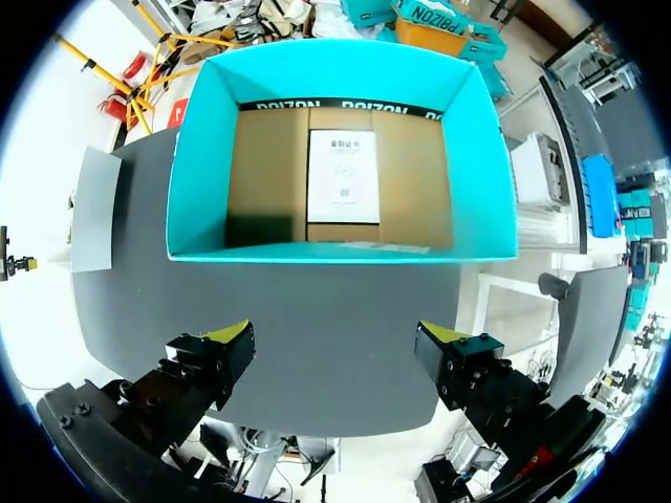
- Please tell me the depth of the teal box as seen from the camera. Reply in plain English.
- The distance from the camera to the teal box comes out to 9.4 inches.
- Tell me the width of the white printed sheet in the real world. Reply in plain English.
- The physical width of the white printed sheet comes out to 4.5 inches.
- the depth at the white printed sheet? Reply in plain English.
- The white printed sheet lies at roughly 13.7 inches from the camera.
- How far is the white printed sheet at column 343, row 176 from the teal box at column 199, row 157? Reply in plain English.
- The estimated distance from the teal box to the white printed sheet is 8.8 inches.
